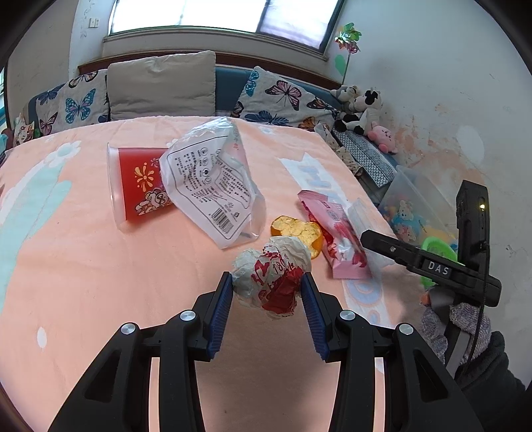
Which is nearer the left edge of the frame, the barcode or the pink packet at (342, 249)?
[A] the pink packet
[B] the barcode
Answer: [B] the barcode
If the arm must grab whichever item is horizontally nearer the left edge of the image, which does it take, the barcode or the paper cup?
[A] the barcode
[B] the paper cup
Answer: [B] the paper cup
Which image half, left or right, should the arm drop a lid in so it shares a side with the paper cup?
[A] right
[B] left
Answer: [B] left
